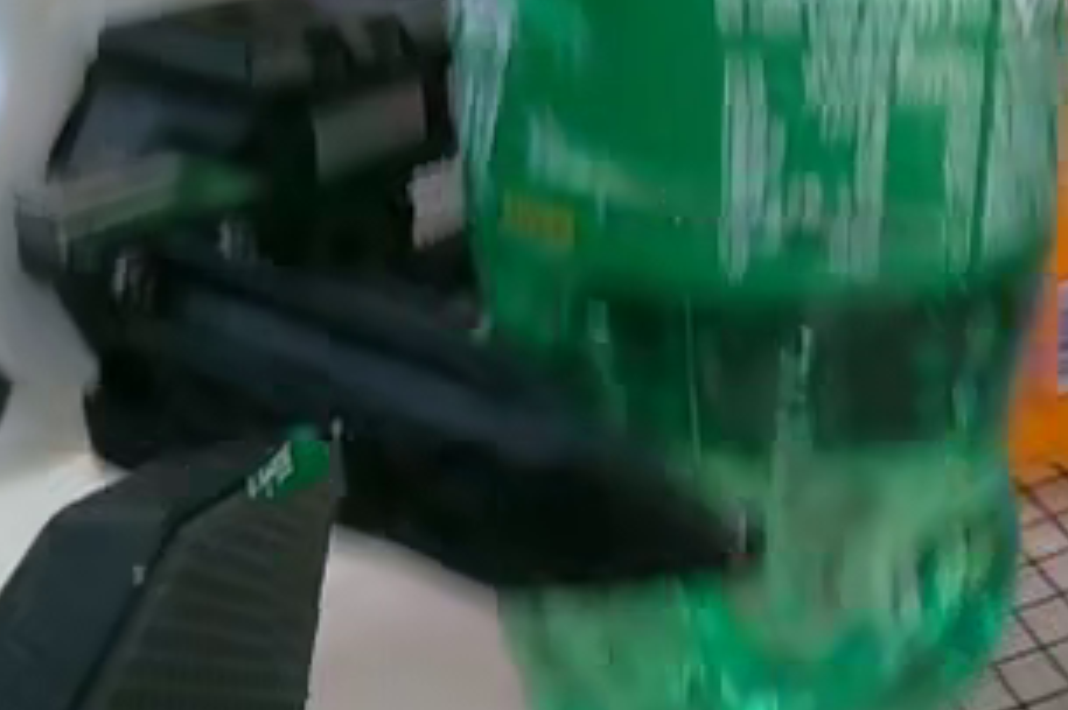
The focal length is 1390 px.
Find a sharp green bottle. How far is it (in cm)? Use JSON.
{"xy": [709, 264], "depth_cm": 12.6}
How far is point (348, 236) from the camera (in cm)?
16.9
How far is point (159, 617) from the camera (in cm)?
7.0
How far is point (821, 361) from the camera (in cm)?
13.1
